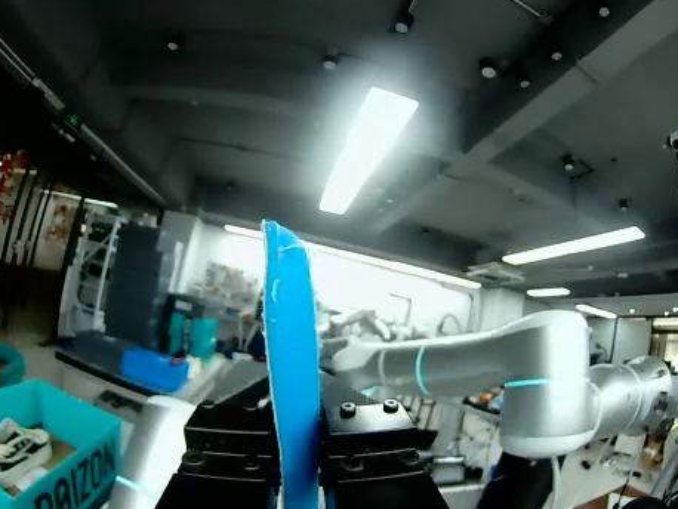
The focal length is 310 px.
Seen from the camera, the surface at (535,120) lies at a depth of 1.50 metres.
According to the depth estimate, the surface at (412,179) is 3.05 metres from the camera.
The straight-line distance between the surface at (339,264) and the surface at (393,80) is 3.14 metres.
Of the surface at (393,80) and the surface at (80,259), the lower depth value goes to the surface at (393,80).
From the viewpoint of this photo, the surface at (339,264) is 4.74 metres away.
